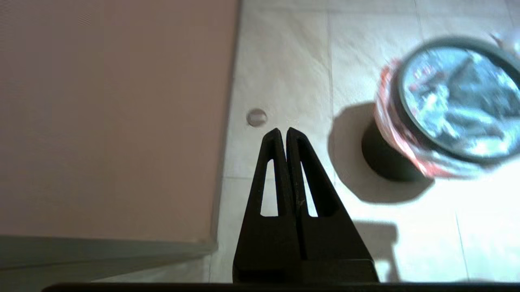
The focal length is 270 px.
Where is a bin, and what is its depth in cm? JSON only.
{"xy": [386, 160], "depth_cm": 61.8}
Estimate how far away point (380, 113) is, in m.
0.487
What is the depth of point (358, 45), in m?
0.857
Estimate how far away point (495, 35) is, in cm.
85.1
